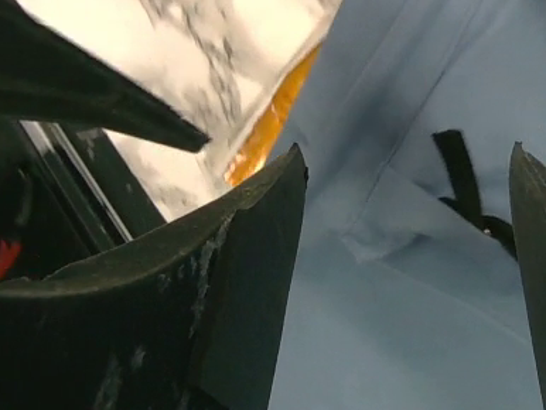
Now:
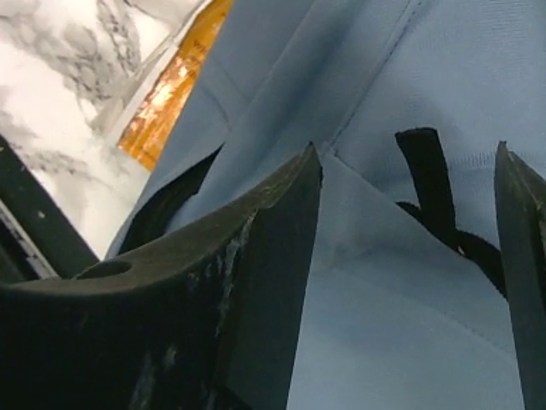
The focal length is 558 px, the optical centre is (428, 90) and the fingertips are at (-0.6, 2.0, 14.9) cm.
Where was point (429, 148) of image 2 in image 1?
[457, 146]
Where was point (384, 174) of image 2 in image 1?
[431, 178]
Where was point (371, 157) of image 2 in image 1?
[420, 165]
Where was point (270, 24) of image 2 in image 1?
[341, 74]
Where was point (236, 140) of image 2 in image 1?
[315, 159]
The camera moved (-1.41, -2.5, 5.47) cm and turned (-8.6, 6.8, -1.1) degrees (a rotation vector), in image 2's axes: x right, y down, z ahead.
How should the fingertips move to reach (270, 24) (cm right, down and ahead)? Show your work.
Match in image 1: (341, 74)
Lens distortion: small
With the camera's turn undone = (341, 74) rotated by (8.6, -6.8, 1.1) degrees = (271, -15)
Disparity in y = -15 - 24 = -39 px
Pixels from centre = -15 - 90 = -105 px
Depth = (focal length * move down - pixels from centre * move ahead) / disparity = (558 * (-2.5) - (-105) * 5.47) / (-39) = (-1395 - (-574.35)) / (-39) = -820.65 / (-39) = 21.0 cm
Right of the camera = (x - centre x) * depth / focal length = (270 - 428) * 21.0 / 558 = -5.9 cm
Down from the camera = (y - centre y) * depth / focal length = (24 - 90) * 21.0 / 558 = -2.5 cm
From the fingertips = (right, down, depth) - fingertips = (-5.9, -2.5, 21.0) - (-0.6, 2.0, 14.9) = (-5.3, -4.5, 6.1) cm
Between the fingers? no
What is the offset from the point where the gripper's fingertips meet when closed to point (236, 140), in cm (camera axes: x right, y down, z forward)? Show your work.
Match in image 1: (315, 159)
Lens distortion: small
With the camera's turn undone = (315, 159) rotated by (8.6, -6.8, 1.1) degrees = (244, 73)
Disparity in y = 73 - 140 = -67 px
Pixels from centre = 73 - 90 = -17 px
Depth = (focal length * move down - pixels from centre * move ahead) / disparity = (558 * (-2.5) - (-17) * 5.47) / (-67) = (-1395 - (-92.99)) / (-67) = -1302.01 / (-67) = 19.4 cm
Right of the camera = (x - centre x) * depth / focal length = (236 - 428) * 19.4 / 558 = -6.7 cm
Down from the camera = (y - centre y) * depth / focal length = (140 - 90) * 19.4 / 558 = 1.7 cm
From the fingertips = (right, down, depth) - fingertips = (-6.7, 1.7, 19.4) - (-0.6, 2.0, 14.9) = (-6.1, -0.3, 4.5) cm
Between the fingers? no
